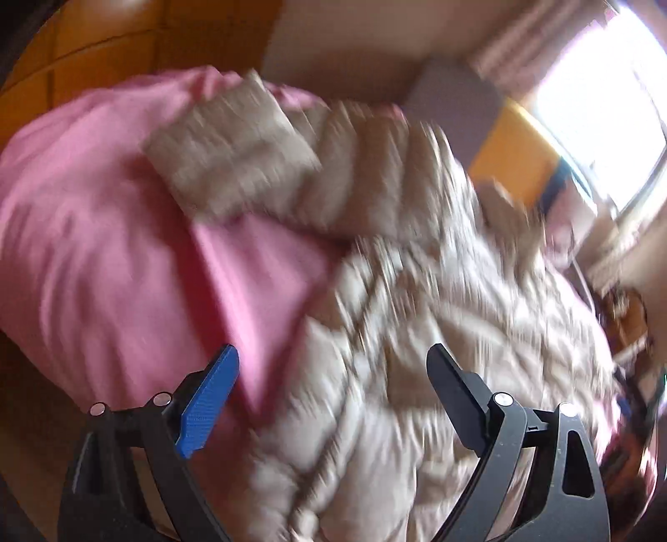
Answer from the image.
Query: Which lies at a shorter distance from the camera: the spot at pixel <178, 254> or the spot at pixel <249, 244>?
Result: spot at pixel <178, 254>
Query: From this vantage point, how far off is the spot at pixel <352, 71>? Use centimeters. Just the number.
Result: 99.6
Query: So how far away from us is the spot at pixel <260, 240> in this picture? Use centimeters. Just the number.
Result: 19.9
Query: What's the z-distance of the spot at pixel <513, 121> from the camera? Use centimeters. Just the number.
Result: 75.7
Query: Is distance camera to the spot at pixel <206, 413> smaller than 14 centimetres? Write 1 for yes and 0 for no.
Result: 1
